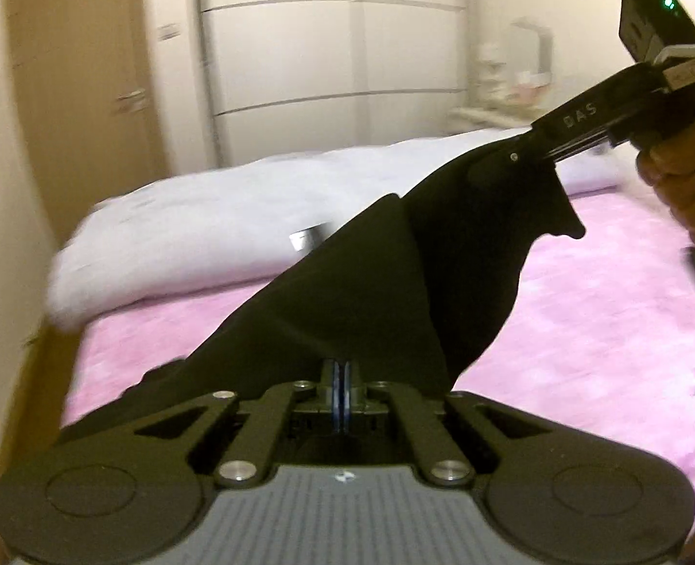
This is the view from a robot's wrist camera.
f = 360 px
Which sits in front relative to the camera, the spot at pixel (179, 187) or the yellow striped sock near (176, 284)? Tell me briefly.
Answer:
I can't answer that: there isn't a yellow striped sock in the photo.
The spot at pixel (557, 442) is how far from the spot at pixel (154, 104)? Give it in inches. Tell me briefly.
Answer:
~86.6 inches
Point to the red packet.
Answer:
The camera can't see the red packet from here.
